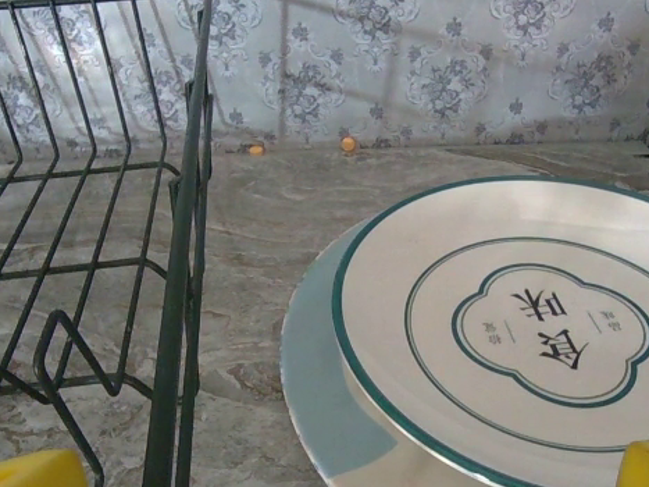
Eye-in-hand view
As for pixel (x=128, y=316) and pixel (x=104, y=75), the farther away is pixel (x=104, y=75).
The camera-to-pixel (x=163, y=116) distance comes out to 46 cm.
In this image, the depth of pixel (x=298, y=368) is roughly 24 cm.
